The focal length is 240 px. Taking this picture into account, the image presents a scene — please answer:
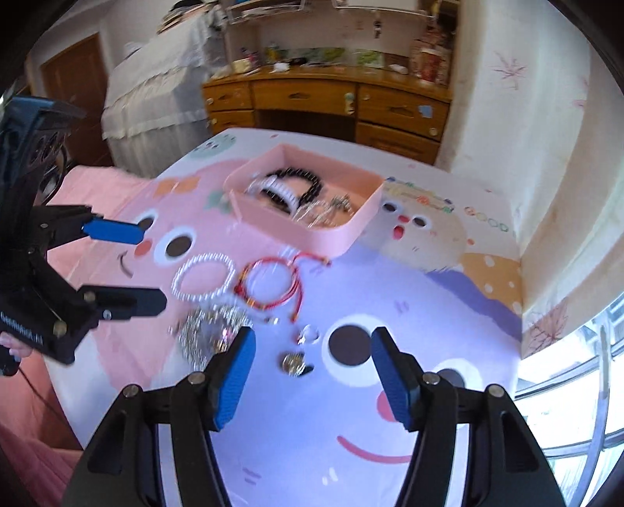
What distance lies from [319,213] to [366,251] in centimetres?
8.0

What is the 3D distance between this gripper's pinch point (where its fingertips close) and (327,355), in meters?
0.079

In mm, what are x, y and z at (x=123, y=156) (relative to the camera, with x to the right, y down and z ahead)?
(-1673, -992, 1432)

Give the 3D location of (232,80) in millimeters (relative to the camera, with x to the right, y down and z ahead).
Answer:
(-374, -877, 808)

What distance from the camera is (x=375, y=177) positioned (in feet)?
0.907

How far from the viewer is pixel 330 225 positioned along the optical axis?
28.3 cm

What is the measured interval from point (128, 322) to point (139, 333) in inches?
1.06

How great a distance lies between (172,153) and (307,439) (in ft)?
5.447

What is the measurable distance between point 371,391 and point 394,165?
356 mm

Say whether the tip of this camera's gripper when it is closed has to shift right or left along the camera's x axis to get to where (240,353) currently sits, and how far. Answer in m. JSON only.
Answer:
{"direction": "left", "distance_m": 0.033}

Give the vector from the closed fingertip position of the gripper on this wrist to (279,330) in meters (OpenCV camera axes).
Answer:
(-0.032, 0.020, 0.083)

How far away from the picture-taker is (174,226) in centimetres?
30.5

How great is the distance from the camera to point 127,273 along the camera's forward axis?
0.260 metres

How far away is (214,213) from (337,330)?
0.768ft

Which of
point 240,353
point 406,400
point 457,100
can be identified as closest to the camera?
point 406,400

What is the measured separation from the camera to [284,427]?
16.2 centimetres

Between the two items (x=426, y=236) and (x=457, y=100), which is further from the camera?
(x=457, y=100)

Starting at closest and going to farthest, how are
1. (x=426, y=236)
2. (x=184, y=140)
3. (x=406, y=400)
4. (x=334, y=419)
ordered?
(x=406, y=400), (x=334, y=419), (x=426, y=236), (x=184, y=140)

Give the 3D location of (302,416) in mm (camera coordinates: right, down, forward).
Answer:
(-8, 120, 167)

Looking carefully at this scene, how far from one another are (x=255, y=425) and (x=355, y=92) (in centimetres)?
95.8

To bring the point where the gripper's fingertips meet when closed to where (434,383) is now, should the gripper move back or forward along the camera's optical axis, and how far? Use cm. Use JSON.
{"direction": "back", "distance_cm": 6.0}

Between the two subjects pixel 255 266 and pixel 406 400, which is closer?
pixel 406 400

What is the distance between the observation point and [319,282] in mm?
241

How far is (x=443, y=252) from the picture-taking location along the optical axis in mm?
258

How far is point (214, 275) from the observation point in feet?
0.825

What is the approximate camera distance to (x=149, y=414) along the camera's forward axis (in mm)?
58

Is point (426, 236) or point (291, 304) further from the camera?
point (426, 236)
